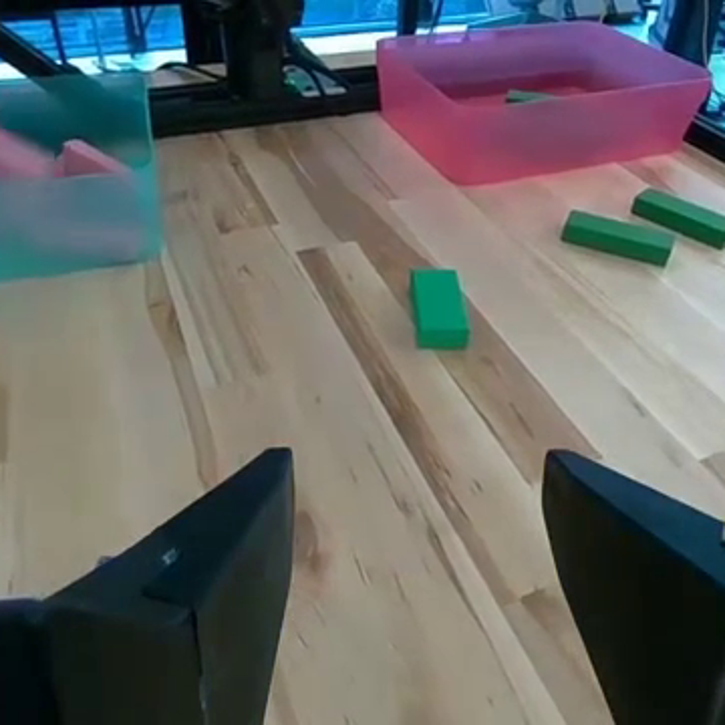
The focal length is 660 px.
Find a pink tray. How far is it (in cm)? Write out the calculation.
Location: (605, 111)
Endpoints: (384, 115), (709, 86)
Apparent size = √((709 − 384)² + (115 − 86)²) = 326 px
Physical size ≈ 28.4 cm
Distance from the camera = focal length × physical size ÷ apparent size = 660 × 28.4 ÷ 326 = 57.5 cm
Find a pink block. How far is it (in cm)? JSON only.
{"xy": [1, 152], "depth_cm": 45.5}
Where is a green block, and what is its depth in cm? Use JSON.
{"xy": [685, 218], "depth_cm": 48.1}
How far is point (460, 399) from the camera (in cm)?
34.9
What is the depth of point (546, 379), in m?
0.364
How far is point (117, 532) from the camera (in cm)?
28.1
